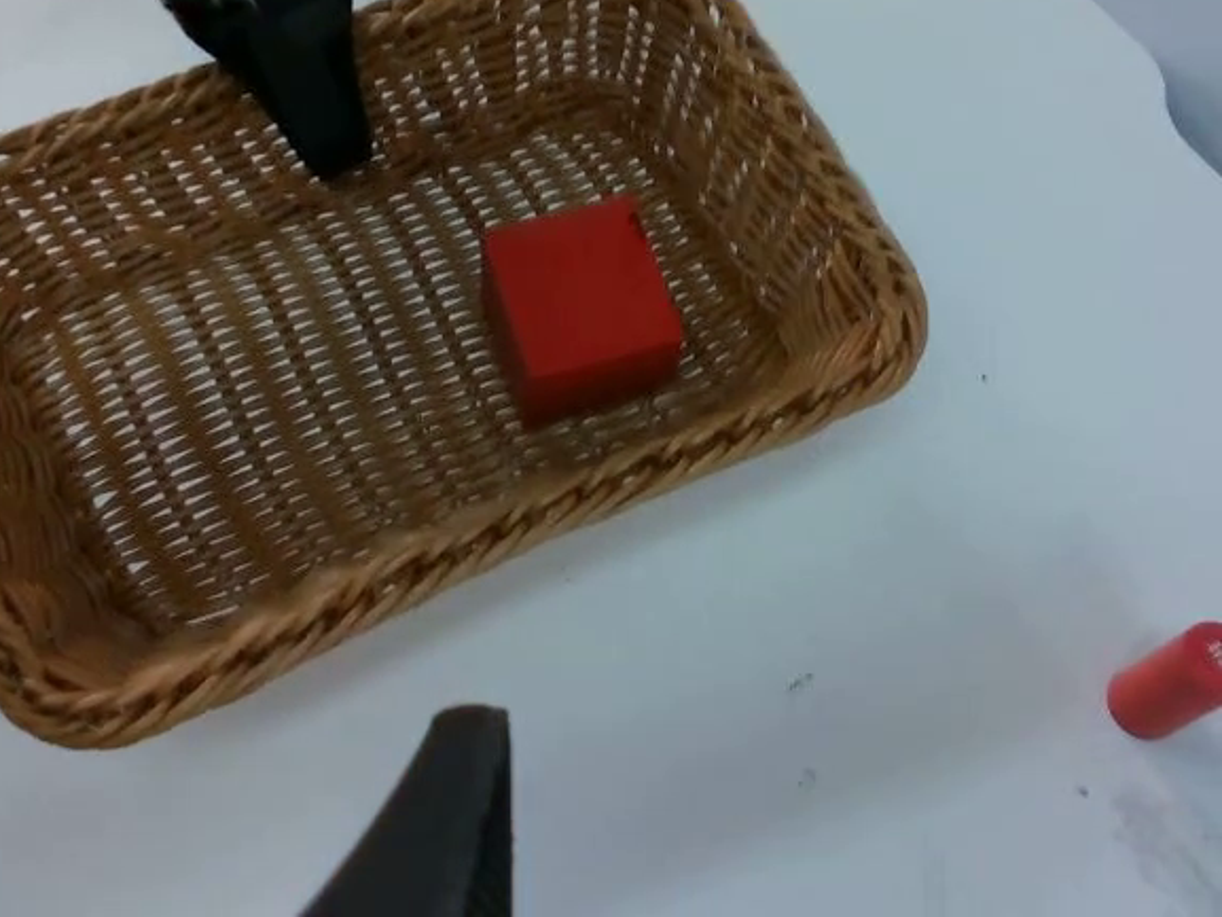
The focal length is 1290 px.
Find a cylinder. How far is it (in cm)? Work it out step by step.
Location: (1170, 680)
Endpoints: (1155, 650), (1193, 721)
Size in pixels = sqrt((1193 - 1155)^2 + (721 - 650)^2) = 81 px
Real size: about 2.9 cm
Depth = focal length * real size / size in pixels = 1290 * 2.9 / 81 = 46.2 cm
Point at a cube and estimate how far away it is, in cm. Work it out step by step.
Location: (581, 308)
Endpoints: (557, 213), (609, 405)
Size in pixels = sqrt((609 - 557)^2 + (405 - 213)^2) = 199 px
Real size: about 8.1 cm
Depth = focal length * real size / size in pixels = 1290 * 8.1 / 199 = 52.5 cm
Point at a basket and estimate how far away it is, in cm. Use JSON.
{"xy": [863, 346], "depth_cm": 46.5}
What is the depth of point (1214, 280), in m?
0.631
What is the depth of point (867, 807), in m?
0.489
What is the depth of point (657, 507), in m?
0.541
